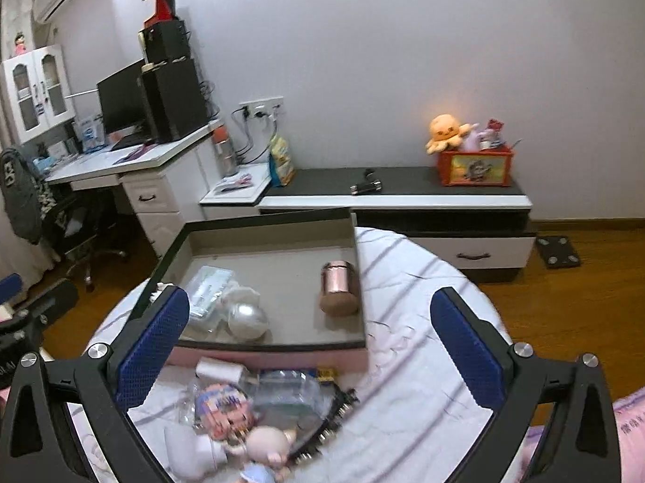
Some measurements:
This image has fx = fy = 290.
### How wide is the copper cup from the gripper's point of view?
Roughly 1.7 inches.

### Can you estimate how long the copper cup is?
Roughly 2.7 inches.

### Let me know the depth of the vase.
Roughly 11.4 inches.

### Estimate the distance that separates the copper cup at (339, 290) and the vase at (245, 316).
Roughly 4.1 inches.

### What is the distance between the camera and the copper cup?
Roughly 12.0 inches.

